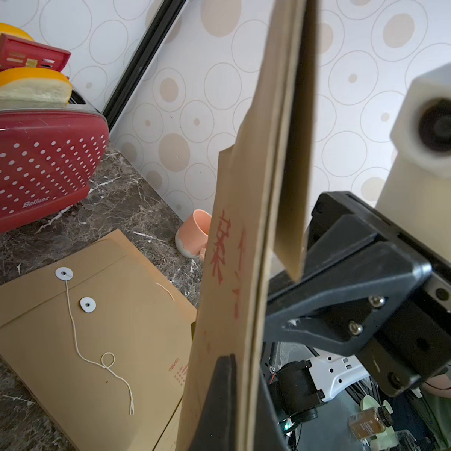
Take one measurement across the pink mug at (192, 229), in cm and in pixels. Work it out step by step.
Physical span ≈ 11.5 cm
Edge pixels: (188, 257), (196, 209)
Span in the image = √((196 - 188)² + (257 - 209)²) = 49 px
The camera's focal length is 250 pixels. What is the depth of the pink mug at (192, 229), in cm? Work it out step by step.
Distance = focal length × physical span / span in the image = 250 × 11.5 / 49 = 58.7 cm
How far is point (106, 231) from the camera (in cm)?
52.2
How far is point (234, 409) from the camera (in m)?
0.066
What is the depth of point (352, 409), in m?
0.765
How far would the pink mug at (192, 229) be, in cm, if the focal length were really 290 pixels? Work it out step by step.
Distance = focal length × physical span / span in the image = 290 × 11.5 / 49 = 68.1 cm
